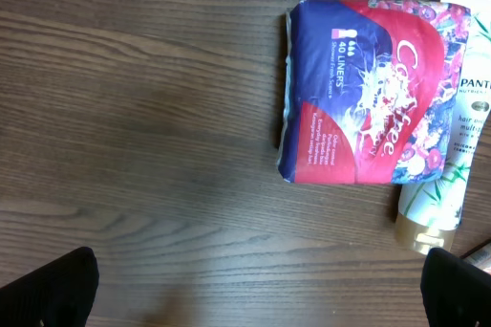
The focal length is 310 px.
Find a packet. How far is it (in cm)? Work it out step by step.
Location: (377, 49)
Edges: (286, 86), (453, 97)
Size in pixels = √((453 − 286)² + (97 − 86)²) = 167 px
Real size ≈ 11.9 cm
Distance = focal length × real size / size in pixels = 310 × 11.9 / 167 = 22.1 cm
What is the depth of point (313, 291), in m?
0.33
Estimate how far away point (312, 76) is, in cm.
21.5
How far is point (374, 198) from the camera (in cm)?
30.2
